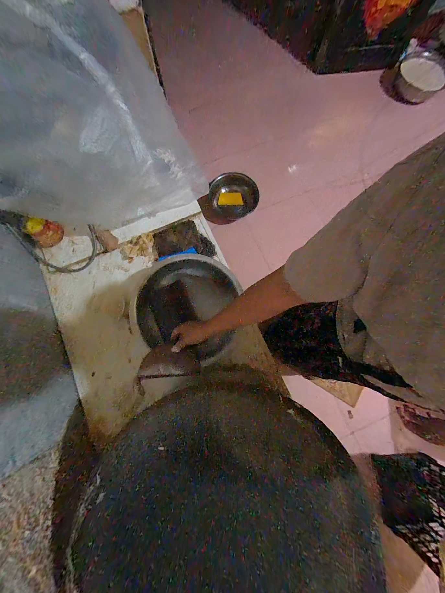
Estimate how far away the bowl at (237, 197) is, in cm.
72.0
